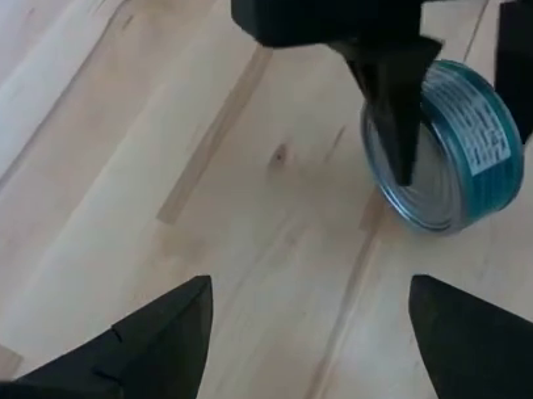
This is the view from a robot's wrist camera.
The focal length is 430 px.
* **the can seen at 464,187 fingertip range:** 106mm
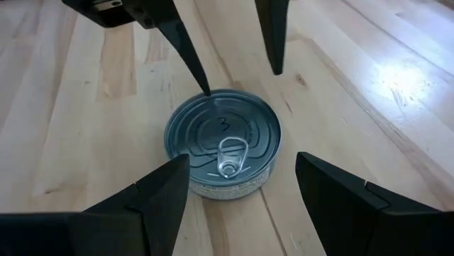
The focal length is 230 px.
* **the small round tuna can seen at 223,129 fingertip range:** 72mm
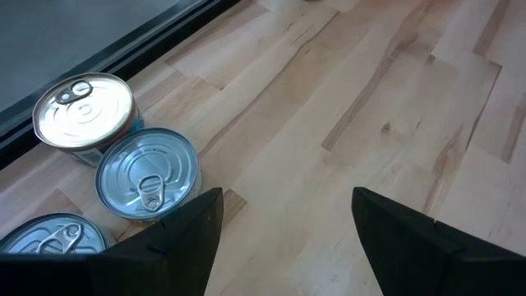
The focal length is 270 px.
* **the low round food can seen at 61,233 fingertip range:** 194mm
